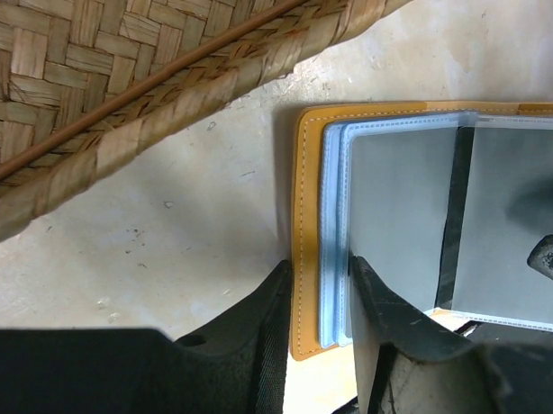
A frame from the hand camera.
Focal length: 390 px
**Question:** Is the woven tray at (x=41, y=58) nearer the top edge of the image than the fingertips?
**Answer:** yes

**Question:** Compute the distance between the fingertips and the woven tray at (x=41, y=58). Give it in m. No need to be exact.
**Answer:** 0.11 m

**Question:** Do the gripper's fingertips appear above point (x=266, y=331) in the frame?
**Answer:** yes

